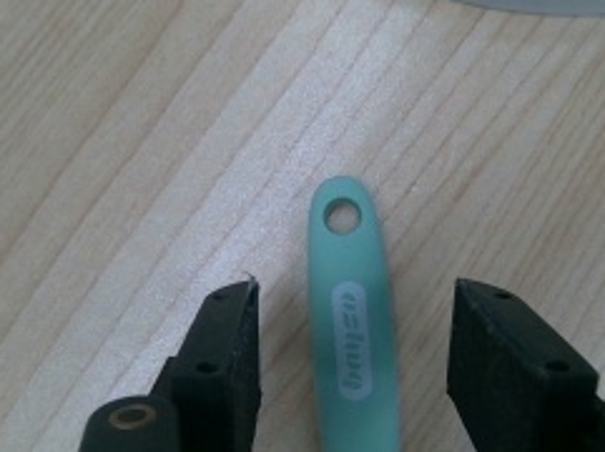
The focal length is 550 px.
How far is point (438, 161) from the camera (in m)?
0.12
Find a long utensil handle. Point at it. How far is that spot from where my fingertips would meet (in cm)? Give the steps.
Where the fingertips would meet: pixel (348, 325), depth ≈ 11.2 cm
Long utensil handle: pixel (357, 408), depth ≈ 11.0 cm
Forward = object depth - fingertip depth = 11.0 - 11.2 = -0.2 cm
Right of the fingertips ≈ 0.2 cm
Down from the fingertips ≈ 1.7 cm
Straight-line distance = sqrt(forward^2 + right^2 + down^2) = sqrt((-0.2)^2 + 0.2^2 + 1.7^2) = 1.7 cm
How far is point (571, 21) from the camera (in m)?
0.11
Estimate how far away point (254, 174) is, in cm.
11.8
